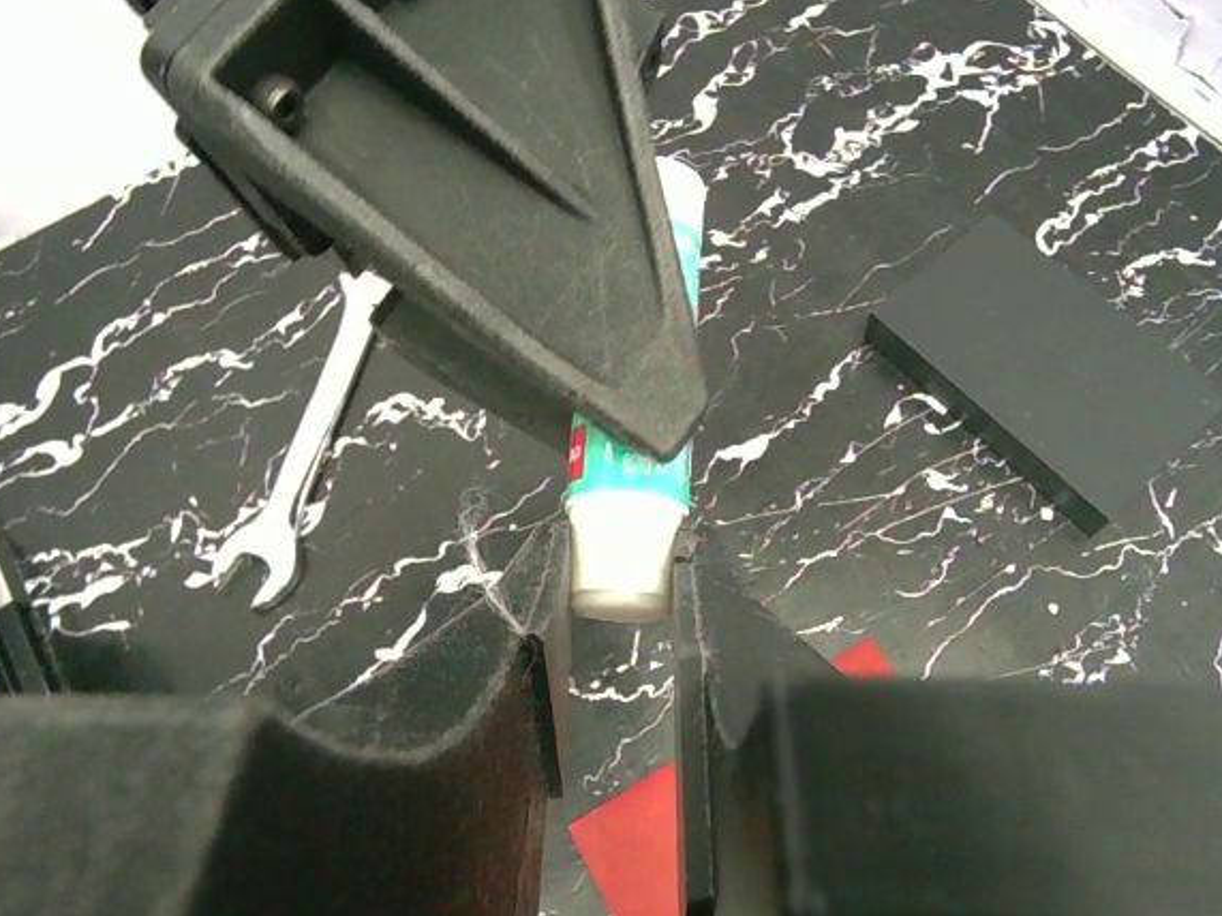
The black block located at x=1068, y=386: how long? A rough figure will do.
0.16 meters end to end.

How far is the glue stick located at x=625, y=489 from me, looking through this camera? A rough figure will do.
The camera is 0.14 meters from the glue stick located at x=625, y=489.

From the glue stick located at x=625, y=489, how far is the wrench located at x=268, y=540? A rough figure will do.
Roughly 0.39 meters in a straight line.

Let me know the depth of the black block located at x=1068, y=386. A rough figure will do.
Depth: 0.47 meters.

